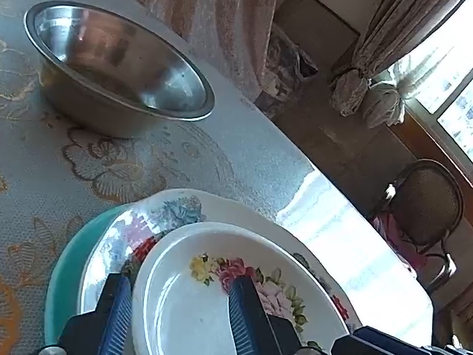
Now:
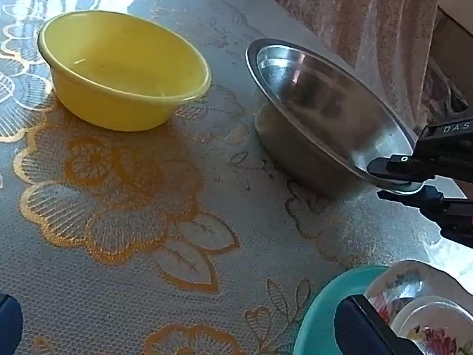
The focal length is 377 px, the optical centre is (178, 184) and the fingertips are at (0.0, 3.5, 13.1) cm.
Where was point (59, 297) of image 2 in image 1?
out of view
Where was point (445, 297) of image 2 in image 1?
[230, 224]
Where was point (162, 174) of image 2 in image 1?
out of view
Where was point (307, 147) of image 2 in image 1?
[83, 92]
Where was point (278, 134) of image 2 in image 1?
[57, 84]
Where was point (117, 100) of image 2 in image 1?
out of view
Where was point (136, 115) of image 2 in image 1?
out of view
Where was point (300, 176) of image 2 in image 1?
[84, 123]
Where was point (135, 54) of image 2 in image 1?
out of view
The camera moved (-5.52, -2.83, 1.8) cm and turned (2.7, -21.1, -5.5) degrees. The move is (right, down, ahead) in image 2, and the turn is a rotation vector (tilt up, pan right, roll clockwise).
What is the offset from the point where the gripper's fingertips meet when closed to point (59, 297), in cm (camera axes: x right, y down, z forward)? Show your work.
Match in image 1: out of view, so can't triangulate
Estimated depth ≈ 15.2 cm
Right of the camera ≈ -5.1 cm
Down from the camera ≈ 4.9 cm
Offset = (right, down, depth) - fingertips = (-5.1, 4.9, 15.2) - (0.0, 3.5, 13.1) = (-5.1, 1.4, 2.1) cm
Between the fingers? no
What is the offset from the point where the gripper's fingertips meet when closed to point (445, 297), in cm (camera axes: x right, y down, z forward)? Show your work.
Match in image 1: (230, 224)
Lens distortion: too large to triangulate
Estimated depth ≈ 19.2 cm
Right of the camera ≈ 17.4 cm
Down from the camera ≈ 7.4 cm
Offset = (right, down, depth) - fingertips = (17.4, 7.4, 19.2) - (0.0, 3.5, 13.1) = (17.4, 3.9, 6.1) cm
Between the fingers? no
